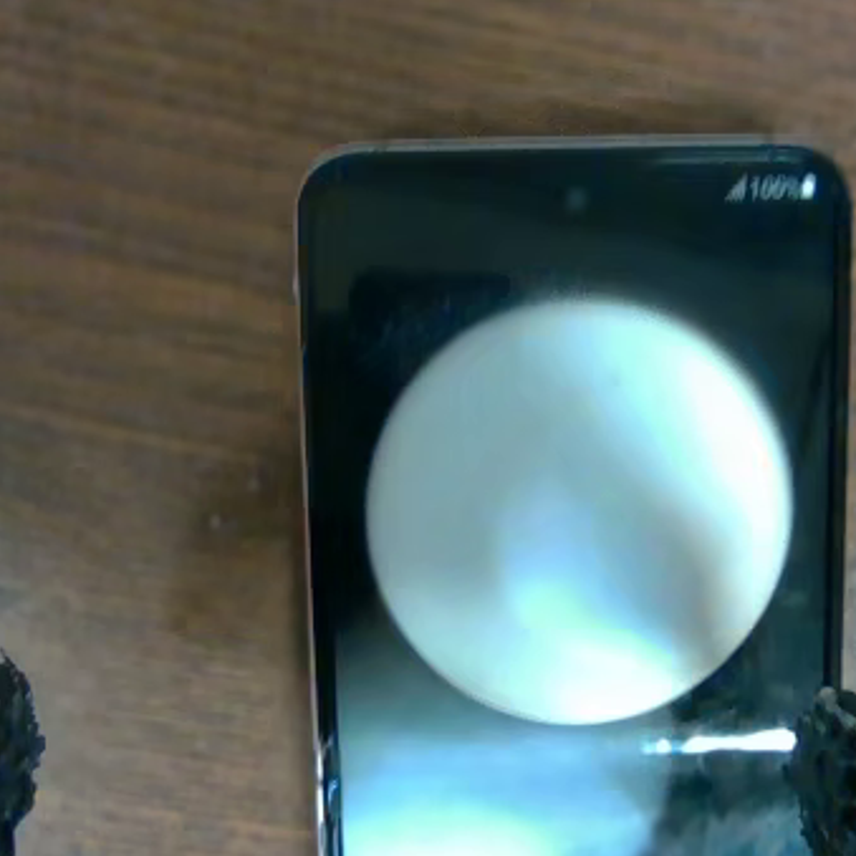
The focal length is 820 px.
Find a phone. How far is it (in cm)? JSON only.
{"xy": [571, 294], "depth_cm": 10.5}
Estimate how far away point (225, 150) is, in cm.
11.2
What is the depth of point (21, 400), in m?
0.114
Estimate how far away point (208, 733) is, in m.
0.118
